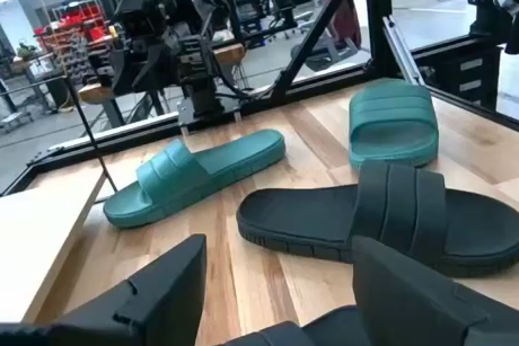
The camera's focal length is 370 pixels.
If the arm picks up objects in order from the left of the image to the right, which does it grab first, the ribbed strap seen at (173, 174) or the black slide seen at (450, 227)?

the ribbed strap

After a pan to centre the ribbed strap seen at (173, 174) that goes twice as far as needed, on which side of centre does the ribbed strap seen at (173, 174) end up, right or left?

right

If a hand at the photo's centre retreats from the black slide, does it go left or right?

left

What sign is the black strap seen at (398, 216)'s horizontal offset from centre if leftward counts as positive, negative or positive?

negative

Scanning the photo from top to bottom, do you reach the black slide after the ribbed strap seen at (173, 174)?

yes

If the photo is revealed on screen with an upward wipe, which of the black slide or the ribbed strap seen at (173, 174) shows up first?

the black slide

